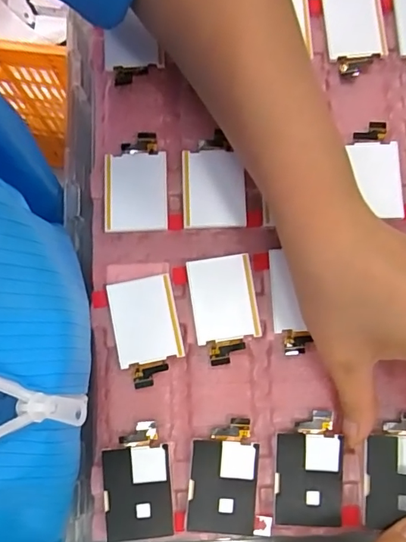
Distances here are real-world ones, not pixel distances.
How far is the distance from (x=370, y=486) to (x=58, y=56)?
0.878 m

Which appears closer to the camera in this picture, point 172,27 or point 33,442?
point 33,442

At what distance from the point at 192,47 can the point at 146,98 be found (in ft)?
0.247

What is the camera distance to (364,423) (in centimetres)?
22.0

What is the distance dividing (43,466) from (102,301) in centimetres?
10.1

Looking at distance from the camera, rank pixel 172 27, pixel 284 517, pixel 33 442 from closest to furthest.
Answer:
pixel 33 442
pixel 284 517
pixel 172 27

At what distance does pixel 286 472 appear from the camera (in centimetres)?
22.2

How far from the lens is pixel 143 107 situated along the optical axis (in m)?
0.301

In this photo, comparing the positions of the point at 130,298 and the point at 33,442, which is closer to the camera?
the point at 33,442

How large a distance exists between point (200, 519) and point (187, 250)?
0.147 m

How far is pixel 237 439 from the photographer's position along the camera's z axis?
0.231m

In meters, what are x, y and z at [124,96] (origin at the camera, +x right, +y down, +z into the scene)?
(-0.045, -0.100, 0.303)

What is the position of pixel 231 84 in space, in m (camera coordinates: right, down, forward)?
(0.014, -0.080, 0.222)

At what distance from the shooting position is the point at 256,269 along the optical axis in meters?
0.261

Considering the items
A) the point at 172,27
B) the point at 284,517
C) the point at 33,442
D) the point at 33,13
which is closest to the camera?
the point at 33,442

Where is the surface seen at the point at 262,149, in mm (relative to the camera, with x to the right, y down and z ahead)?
(28, -53, 222)

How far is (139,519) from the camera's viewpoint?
22.1 centimetres

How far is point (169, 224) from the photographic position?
274 mm

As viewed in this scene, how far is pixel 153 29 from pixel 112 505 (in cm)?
23.9

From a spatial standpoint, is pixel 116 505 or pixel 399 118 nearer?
pixel 116 505

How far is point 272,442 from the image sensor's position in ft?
0.770

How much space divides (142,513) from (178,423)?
0.049 m

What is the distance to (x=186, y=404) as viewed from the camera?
246 mm
